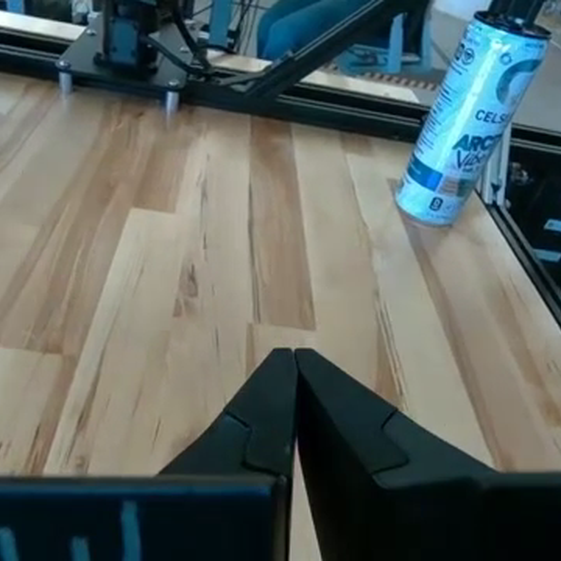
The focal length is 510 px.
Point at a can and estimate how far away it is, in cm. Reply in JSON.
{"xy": [501, 52], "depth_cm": 33.9}
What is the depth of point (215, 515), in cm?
3.5
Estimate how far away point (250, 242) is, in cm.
36.9
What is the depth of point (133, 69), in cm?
50.9
